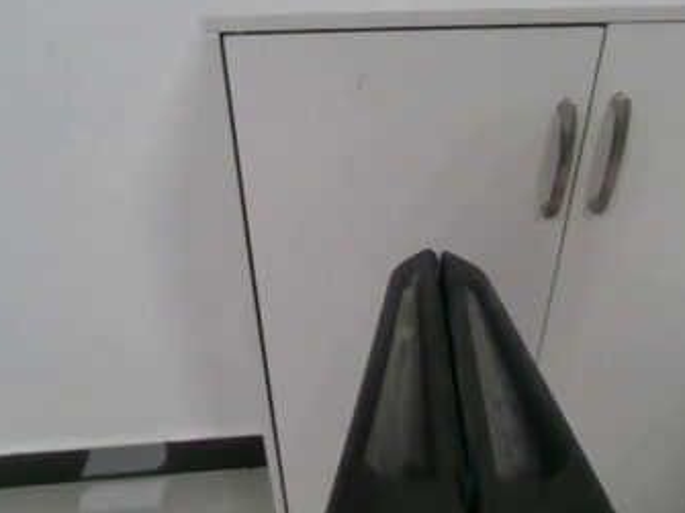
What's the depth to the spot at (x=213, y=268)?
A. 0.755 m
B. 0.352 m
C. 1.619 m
A

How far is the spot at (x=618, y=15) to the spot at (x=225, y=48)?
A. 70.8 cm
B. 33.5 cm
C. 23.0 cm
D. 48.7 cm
C

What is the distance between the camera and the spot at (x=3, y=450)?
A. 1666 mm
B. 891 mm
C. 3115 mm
B

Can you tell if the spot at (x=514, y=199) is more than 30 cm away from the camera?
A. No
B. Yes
B

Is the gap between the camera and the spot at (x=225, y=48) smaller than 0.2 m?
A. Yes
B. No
B

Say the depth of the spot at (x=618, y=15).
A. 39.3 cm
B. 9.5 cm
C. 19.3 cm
A

